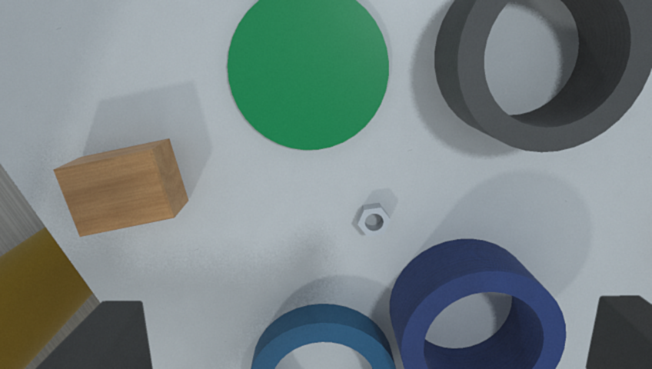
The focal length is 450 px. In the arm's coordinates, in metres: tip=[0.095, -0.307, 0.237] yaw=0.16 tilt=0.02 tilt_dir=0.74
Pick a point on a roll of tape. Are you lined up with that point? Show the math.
Roll of tape: at (464, 277)
Going straight down, the gripper lands at: (335, 151)
Error right in the picture: about 0.075 m
Error up in the picture: about -0.067 m
Picture right, in the arm's axes = (cos(yaw), sin(yaw)) = (cos(0.16), sin(0.16)) = (0.987, 0.159)
Picture up, in the arm's axes = (-sin(yaw), cos(yaw)) = (-0.159, 0.987)
Move = error right * picture right + error up * picture up = 0.075 * (0.987, 0.159) + (-0.067) * (-0.159, 0.987) = (0.085, -0.054) m
Target = tip + move = (0.095, -0.307) + (0.085, -0.054) = (0.180, -0.361) m
Distance to move = sqrt(0.085^2 + (-0.054)^2) = 0.101 m
Lined up (within 0.02 m)? 0.101 >= 0.02, so no
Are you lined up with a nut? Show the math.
Nut: at (376, 227)
Going straight down, the gripper lands at: (335, 151)
Error right in the picture: about 0.028 m
Error up in the picture: about -0.051 m
Picture right, in the arm's axes = (cos(yaw), sin(yaw)) = (cos(0.16), sin(0.16)) = (0.987, 0.159)
Picture up, in the arm's axes = (-sin(yaw), cos(yaw)) = (-0.159, 0.987)
Move = error right * picture right + error up * picture up = 0.028 * (0.987, 0.159) + (-0.051) * (-0.159, 0.987) = (0.036, -0.046) m
Target = tip + move = (0.095, -0.307) + (0.036, -0.046) = (0.131, -0.353) m
Distance to move = sqrt(0.036^2 + (-0.046)^2) = 0.058 m
Lined up (within 0.02 m)? 0.058 >= 0.02, so no
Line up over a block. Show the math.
Block: at (122, 187)
Going straight down, the gripper lands at: (335, 151)
Error right in the picture: about -0.124 m
Error up in the picture: about -0.011 m
Picture right, in the arm's axes = (cos(yaw), sin(yaw)) = (cos(0.16), sin(0.16)) = (0.987, 0.159)
Picture up, in the arm's axes = (-sin(yaw), cos(yaw)) = (-0.159, 0.987)
Move = error right * picture right + error up * picture up = -0.124 * (0.987, 0.159) + (-0.011) * (-0.159, 0.987) = (-0.121, -0.031) m
Target = tip + move = (0.095, -0.307) + (-0.121, -0.031) = (-0.026, -0.338) m
Distance to move = sqrt((-0.121)^2 + (-0.031)^2) = 0.125 m
Lined up to begin with (within 0.02 m)? 0.125 >= 0.02, so no
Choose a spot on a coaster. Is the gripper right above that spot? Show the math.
Coaster: at (307, 71)
Going straight down, the gripper lands at: (335, 151)
Error right in the picture: about -0.016 m
Error up in the picture: about 0.052 m
Picture right, in the arm's axes = (cos(yaw), sin(yaw)) = (cos(0.16), sin(0.16)) = (0.987, 0.159)
Picture up, in the arm's axes = (-sin(yaw), cos(yaw)) = (-0.159, 0.987)
Move = error right * picture right + error up * picture up = -0.016 * (0.987, 0.159) + 0.052 * (-0.159, 0.987) = (-0.024, 0.049) m
Target = tip + move = (0.095, -0.307) + (-0.024, 0.049) = (0.071, -0.258) m
Distance to move = sqrt((-0.024)^2 + 0.049^2) = 0.055 m
Lined up (within 0.02 m)? 0.055 >= 0.02, so no
